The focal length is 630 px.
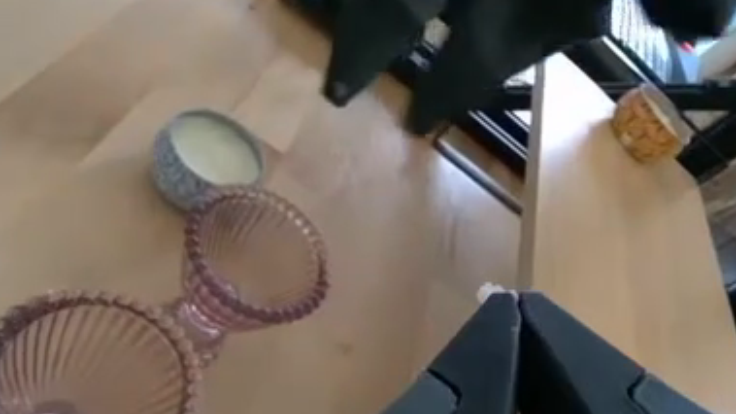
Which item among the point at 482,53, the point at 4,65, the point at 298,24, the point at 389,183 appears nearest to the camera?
the point at 482,53

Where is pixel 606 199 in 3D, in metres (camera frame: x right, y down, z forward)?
(0.157, -0.005, 0.395)

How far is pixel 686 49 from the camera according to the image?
123.7 cm

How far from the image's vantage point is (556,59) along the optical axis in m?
0.487

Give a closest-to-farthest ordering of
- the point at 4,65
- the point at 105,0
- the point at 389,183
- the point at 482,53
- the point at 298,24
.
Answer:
the point at 482,53, the point at 4,65, the point at 105,0, the point at 389,183, the point at 298,24

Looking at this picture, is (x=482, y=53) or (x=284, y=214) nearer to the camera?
(x=482, y=53)

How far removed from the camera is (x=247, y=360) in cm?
35.5

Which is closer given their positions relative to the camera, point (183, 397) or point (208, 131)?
point (183, 397)

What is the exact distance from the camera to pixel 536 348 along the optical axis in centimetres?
8.2

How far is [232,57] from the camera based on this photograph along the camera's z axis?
0.493 metres

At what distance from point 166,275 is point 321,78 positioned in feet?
0.811

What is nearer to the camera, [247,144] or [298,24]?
[247,144]

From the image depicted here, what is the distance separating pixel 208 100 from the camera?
1.481 ft

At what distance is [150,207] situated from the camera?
37.5 centimetres

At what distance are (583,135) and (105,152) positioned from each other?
307 millimetres

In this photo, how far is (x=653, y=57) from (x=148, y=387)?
92.2 cm

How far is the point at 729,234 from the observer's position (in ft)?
11.836

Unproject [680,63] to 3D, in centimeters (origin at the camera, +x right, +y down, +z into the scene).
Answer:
(58.0, -26.8, 110.0)

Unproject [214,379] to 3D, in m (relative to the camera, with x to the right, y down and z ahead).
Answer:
(-0.078, 0.089, 0.337)

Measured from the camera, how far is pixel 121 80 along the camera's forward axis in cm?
41.6

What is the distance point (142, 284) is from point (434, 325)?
0.663 ft

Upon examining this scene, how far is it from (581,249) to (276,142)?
9.24 inches

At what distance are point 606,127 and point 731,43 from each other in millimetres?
2949
